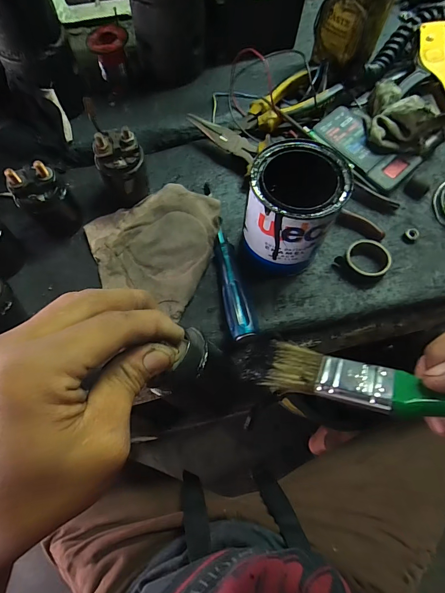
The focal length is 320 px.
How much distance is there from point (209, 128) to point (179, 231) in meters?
0.144

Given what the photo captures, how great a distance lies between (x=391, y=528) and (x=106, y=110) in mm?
689

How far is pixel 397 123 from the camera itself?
0.377 meters

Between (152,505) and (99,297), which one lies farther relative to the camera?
(152,505)

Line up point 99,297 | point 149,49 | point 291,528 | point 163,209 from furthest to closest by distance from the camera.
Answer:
point 291,528
point 149,49
point 163,209
point 99,297

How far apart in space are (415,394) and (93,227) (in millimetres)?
336

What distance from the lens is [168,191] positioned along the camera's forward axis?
36.7 centimetres

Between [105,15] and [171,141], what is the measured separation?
0.249 meters

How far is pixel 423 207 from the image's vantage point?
385 mm

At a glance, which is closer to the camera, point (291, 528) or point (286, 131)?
point (286, 131)

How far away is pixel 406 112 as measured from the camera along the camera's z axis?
1.185 feet

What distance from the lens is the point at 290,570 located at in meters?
0.347

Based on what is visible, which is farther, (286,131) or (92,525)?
(92,525)

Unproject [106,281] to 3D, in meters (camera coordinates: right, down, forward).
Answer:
(-0.125, -0.017, 0.341)

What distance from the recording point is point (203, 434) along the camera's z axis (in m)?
1.031

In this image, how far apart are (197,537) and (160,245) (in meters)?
0.364

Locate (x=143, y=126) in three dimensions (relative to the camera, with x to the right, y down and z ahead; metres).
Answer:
(-0.105, -0.223, 0.412)

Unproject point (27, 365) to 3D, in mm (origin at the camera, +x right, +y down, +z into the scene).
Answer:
(-78, 27, 125)

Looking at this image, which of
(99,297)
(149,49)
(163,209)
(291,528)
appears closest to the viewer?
(99,297)

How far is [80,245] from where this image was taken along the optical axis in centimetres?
35.5

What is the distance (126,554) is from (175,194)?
1.525 feet

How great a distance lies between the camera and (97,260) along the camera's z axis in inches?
13.70

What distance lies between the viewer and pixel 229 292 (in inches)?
12.46
